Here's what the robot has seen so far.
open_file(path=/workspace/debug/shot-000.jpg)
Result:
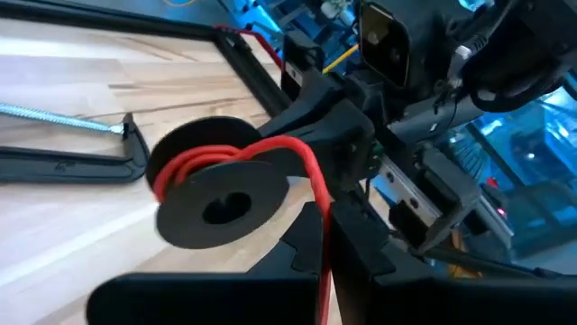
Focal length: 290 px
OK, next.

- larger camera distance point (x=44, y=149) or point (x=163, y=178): point (x=44, y=149)
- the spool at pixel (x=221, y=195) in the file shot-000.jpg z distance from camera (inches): 5.4
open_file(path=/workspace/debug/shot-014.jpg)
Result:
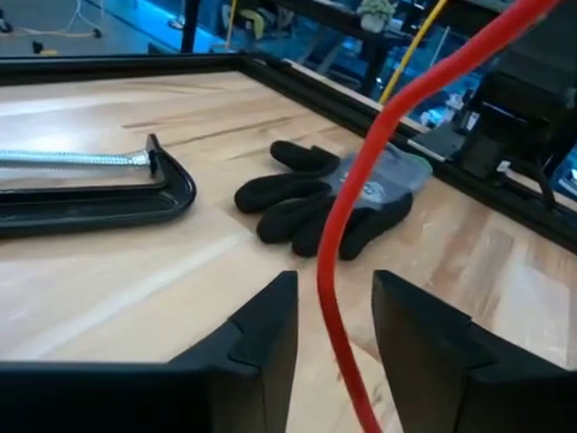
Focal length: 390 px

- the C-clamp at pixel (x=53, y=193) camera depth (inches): 9.2
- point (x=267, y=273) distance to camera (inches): 9.9
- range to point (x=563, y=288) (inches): 13.5
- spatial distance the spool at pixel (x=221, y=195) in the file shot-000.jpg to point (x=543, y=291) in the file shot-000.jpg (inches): 4.8
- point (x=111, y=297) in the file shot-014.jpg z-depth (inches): 8.0
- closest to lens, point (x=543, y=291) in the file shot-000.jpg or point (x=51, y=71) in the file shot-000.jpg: point (x=543, y=291) in the file shot-000.jpg
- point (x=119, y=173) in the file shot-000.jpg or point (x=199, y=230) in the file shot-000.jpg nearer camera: point (x=199, y=230) in the file shot-000.jpg
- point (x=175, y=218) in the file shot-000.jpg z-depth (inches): 5.4
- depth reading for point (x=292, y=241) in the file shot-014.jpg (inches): 10.8
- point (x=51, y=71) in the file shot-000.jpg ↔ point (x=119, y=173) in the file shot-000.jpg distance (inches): 5.8
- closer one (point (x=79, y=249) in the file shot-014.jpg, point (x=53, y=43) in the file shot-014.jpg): point (x=79, y=249) in the file shot-014.jpg
